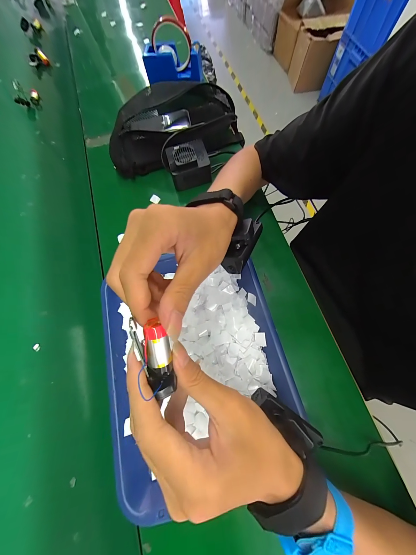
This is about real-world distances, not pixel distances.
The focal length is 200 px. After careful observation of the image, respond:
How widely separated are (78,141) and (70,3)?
2.138 feet

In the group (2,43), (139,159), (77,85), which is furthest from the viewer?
(2,43)

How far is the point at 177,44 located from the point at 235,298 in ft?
2.55

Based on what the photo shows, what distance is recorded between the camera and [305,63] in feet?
4.91

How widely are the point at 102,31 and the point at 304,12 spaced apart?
1832mm

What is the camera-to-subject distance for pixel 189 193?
44.1 centimetres

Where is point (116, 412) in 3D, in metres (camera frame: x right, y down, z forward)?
(-0.125, 0.184, 0.278)

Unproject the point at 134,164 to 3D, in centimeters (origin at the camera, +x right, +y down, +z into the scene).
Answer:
(-15.6, -24.0, 43.4)

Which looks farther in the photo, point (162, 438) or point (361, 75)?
point (361, 75)

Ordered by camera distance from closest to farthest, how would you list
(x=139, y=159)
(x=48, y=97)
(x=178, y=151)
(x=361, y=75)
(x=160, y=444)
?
(x=160, y=444) → (x=361, y=75) → (x=178, y=151) → (x=139, y=159) → (x=48, y=97)

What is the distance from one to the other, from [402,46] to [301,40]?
79.80 inches

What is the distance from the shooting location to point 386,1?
3.295 ft

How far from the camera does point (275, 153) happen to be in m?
0.29

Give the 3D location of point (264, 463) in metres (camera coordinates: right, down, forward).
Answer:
(0.037, 0.122, 0.134)

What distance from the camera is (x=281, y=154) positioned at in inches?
11.13

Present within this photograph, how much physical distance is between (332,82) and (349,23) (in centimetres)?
25.2

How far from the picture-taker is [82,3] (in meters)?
0.75

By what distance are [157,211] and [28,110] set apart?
2.436ft

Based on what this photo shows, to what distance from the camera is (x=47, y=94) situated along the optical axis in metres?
0.67

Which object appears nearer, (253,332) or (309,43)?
(253,332)

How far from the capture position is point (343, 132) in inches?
8.31

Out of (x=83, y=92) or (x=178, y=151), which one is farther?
(x=83, y=92)

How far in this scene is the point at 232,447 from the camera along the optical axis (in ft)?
0.42
